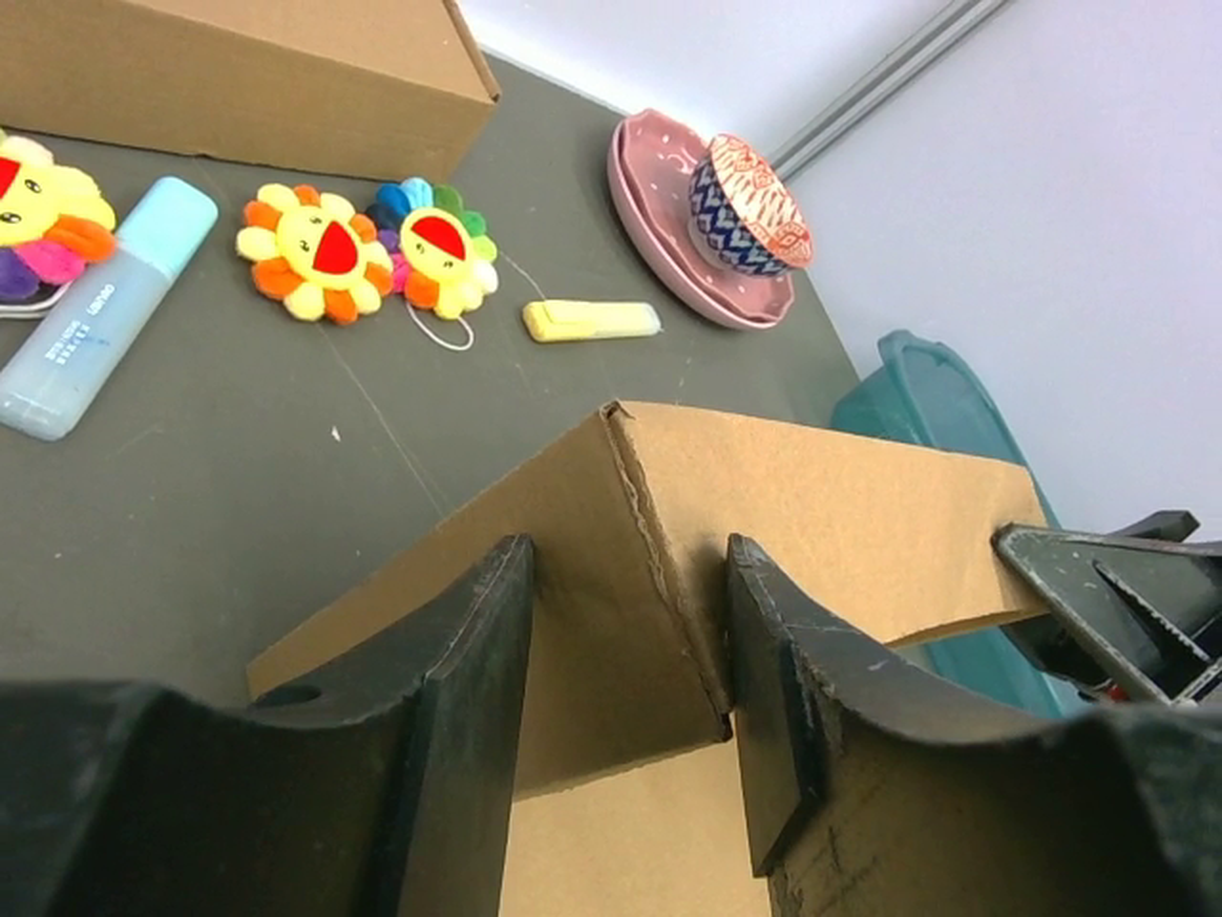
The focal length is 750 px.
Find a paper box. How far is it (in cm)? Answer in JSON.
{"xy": [631, 507], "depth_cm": 13.3}
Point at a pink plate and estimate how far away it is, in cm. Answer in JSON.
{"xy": [655, 151], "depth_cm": 59.5}
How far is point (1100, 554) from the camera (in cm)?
27.9
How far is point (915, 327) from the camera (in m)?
0.794
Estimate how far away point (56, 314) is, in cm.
23.8
